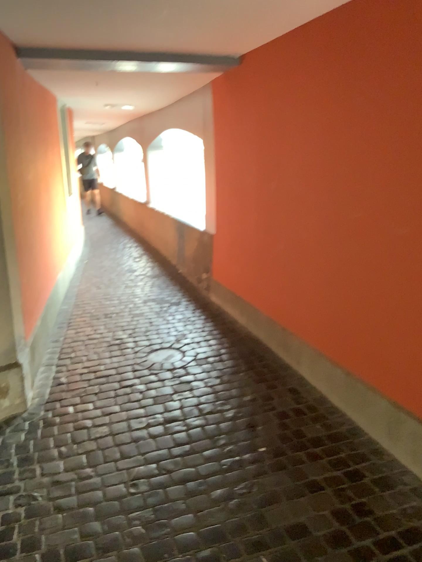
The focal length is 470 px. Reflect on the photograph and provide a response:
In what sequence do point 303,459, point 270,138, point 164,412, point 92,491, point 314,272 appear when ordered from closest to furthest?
point 92,491
point 303,459
point 164,412
point 314,272
point 270,138

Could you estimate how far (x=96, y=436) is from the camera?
7.91 feet

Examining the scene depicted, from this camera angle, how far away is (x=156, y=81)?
413 centimetres

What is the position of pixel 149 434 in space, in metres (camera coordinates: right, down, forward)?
(-0.32, 0.80, 2.43)

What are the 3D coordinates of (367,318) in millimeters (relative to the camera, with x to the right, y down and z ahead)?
(782, 197, 2379)

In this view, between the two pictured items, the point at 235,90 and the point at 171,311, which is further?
the point at 171,311

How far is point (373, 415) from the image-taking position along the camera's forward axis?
2363 millimetres

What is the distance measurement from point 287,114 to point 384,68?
0.87 metres

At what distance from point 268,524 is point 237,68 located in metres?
3.07

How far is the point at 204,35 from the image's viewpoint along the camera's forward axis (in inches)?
111

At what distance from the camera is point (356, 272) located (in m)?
2.43

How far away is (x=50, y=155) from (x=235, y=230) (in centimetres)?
187

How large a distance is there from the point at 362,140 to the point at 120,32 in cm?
149

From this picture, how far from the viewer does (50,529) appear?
1850 mm

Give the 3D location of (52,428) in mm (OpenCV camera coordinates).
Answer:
(-838, 784, 2484)

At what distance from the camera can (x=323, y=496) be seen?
1997mm

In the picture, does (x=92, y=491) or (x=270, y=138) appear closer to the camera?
(x=92, y=491)

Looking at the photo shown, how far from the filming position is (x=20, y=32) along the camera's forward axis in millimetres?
2693

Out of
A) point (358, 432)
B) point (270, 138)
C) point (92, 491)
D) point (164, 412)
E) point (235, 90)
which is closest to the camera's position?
point (92, 491)

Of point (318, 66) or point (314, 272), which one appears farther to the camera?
point (314, 272)

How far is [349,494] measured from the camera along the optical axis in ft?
6.59

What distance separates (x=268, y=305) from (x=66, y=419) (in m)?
1.63

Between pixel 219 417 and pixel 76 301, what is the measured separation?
2.38 m
